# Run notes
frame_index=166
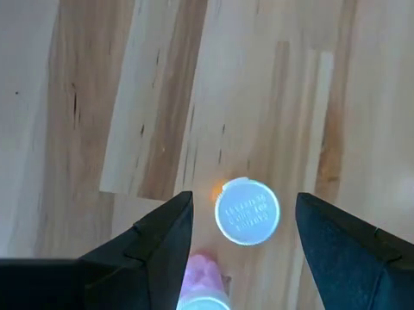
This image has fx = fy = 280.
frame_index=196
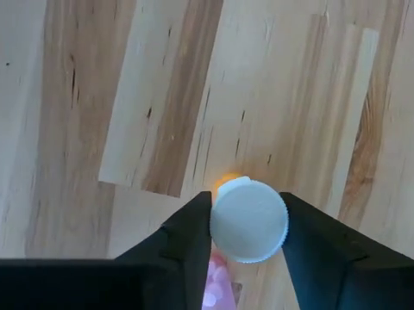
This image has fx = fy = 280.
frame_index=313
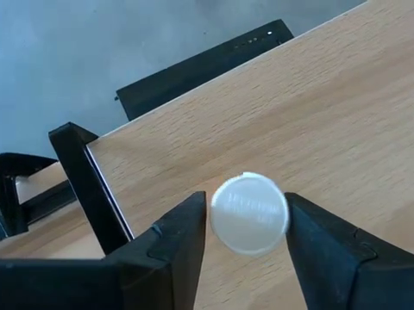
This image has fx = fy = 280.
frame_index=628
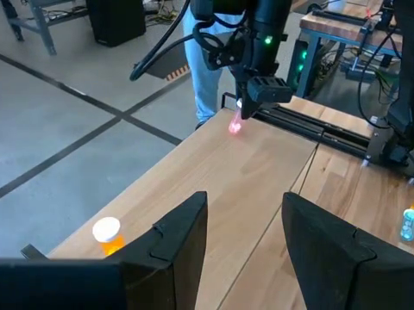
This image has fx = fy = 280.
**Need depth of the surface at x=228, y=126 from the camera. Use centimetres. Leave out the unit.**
51.9

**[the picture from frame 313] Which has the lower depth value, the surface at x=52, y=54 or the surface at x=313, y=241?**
surface at x=313, y=241

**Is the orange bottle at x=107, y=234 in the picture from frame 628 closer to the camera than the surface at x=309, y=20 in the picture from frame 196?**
No

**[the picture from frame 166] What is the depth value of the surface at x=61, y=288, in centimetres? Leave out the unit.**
3.5

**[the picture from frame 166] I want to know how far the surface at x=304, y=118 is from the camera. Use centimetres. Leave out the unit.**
18.0

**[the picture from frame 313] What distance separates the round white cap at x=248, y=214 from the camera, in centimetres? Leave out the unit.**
9.3

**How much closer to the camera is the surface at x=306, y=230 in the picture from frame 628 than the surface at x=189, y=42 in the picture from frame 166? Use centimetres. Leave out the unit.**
9.6

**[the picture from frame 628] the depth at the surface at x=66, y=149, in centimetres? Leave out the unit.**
195.2

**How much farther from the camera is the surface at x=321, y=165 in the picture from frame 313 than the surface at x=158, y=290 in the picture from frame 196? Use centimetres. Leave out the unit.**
11.3

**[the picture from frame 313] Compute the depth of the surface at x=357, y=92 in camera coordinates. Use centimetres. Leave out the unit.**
15.9

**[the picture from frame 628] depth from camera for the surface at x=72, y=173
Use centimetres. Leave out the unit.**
177.7

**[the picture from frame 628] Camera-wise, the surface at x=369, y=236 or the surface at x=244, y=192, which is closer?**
surface at x=369, y=236

